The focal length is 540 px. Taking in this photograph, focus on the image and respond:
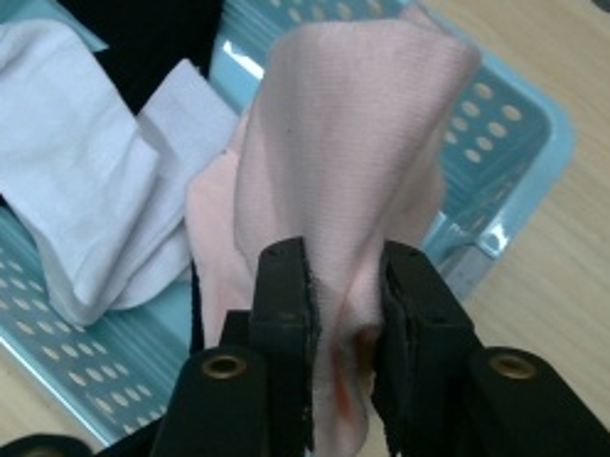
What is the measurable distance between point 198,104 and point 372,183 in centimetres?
20.8

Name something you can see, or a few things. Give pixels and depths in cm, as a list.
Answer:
- pink sock (362,128): 8.9 cm

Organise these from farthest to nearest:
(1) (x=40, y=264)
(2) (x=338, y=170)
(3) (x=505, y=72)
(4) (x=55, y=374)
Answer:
(1) (x=40, y=264) > (3) (x=505, y=72) > (4) (x=55, y=374) > (2) (x=338, y=170)

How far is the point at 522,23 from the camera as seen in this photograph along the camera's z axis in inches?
12.36

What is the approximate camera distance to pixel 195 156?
0.269 m

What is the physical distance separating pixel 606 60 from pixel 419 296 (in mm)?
293

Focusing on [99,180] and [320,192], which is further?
[99,180]

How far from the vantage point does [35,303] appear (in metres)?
0.237

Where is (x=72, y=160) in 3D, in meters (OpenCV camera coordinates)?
(-0.119, -0.035, 0.272)

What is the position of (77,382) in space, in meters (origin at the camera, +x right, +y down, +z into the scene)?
(-0.089, 0.060, 0.203)

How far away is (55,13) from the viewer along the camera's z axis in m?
0.310

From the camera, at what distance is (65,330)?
0.235 m

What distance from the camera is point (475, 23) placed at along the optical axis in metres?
0.314

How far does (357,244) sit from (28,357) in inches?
6.08

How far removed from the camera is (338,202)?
0.093m

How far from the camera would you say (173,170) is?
0.266 metres

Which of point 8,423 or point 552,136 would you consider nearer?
point 552,136

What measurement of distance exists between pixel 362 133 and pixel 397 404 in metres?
0.044
